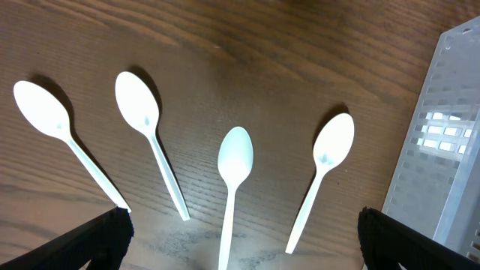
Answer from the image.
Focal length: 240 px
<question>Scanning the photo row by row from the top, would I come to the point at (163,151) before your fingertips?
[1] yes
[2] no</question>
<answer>[1] yes</answer>
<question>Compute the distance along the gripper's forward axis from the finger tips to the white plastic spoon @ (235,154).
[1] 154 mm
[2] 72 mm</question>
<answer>[1] 154 mm</answer>
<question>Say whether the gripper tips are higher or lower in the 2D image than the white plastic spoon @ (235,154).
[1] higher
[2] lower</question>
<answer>[2] lower</answer>
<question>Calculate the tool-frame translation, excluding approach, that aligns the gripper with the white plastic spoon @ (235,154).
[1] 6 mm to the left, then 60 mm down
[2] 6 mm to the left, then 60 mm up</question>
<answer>[1] 6 mm to the left, then 60 mm down</answer>
